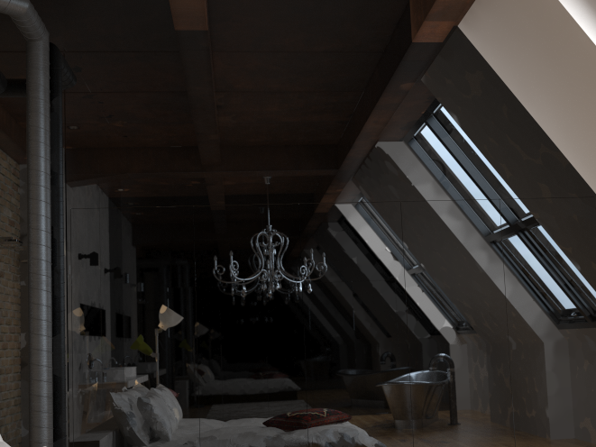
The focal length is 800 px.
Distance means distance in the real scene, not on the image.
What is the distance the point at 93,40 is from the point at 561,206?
3.21 metres

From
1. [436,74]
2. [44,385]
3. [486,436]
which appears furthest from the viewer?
[436,74]

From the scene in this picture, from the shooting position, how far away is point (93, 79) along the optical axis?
5134 millimetres

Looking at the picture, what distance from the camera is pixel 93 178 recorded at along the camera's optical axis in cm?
504

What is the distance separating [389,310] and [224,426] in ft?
4.14

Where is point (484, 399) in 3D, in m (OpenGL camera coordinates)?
(1.19, -1.13, -5.01)

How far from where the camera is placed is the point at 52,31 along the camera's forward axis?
203 inches

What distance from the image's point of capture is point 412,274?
5097 millimetres

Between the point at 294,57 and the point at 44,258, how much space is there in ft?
6.58

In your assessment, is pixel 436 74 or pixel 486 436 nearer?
pixel 486 436

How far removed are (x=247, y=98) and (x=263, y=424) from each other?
206cm

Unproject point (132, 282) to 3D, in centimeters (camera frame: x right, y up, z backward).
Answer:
(-102, -37, -496)

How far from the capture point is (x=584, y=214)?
5246 mm

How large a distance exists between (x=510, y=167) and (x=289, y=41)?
1668 mm

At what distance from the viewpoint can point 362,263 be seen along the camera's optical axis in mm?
5082

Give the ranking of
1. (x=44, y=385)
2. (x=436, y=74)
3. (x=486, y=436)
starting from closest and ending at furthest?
(x=44, y=385)
(x=486, y=436)
(x=436, y=74)

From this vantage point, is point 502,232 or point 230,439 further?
point 502,232

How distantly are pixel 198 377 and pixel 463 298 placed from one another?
1.75 meters

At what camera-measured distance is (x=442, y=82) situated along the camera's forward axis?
5.31 meters

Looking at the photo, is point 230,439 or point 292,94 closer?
point 230,439

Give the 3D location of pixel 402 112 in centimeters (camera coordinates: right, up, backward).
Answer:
(69, 73, -525)

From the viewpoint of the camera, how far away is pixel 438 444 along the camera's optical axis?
495 centimetres

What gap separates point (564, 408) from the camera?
16.5 feet
